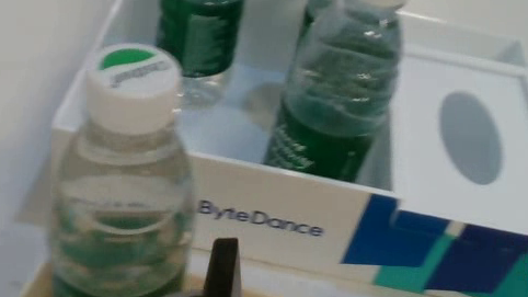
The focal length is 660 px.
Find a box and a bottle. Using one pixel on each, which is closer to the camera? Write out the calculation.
Box: at (443, 216), depth ≈ 37.0 cm
Bottle: at (124, 195), depth ≈ 24.0 cm
Comparison: 24.0 < 37.0
Closer to the camera: bottle
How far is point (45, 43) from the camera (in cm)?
53.4
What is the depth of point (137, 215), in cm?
24.4
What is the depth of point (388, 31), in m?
0.337
